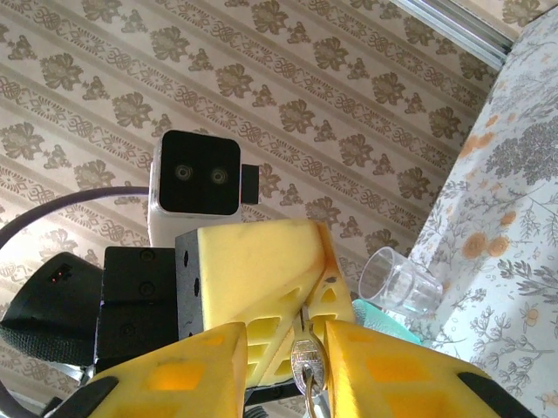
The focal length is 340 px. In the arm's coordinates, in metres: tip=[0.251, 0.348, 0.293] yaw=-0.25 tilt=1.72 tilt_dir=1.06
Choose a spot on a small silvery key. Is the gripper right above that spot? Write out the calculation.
Small silvery key: at (306, 361)
Where the gripper would land: (285, 338)
Error right in the image ≈ -0.003 m
Error up in the image ≈ 0.000 m
Image right, in the arm's axes = (cos(yaw), sin(yaw)) = (cos(-0.25), sin(-0.25)) = (0.969, -0.247)
Image up, in the arm's axes = (-sin(yaw), cos(yaw)) = (0.247, 0.969)
Move = error right × image right + error up × image up = -0.003 × (0.969, -0.247) + 0.000 × (0.247, 0.969) = (-0.003, 0.001) m
Target = tip + move = (0.251, 0.348) + (-0.003, 0.001) = (0.248, 0.349) m
Length of the move = √((-0.003)² + 0.001²) = 0.003 m
Lined up (within 0.02 m)? 0.003 < 0.02, so yes
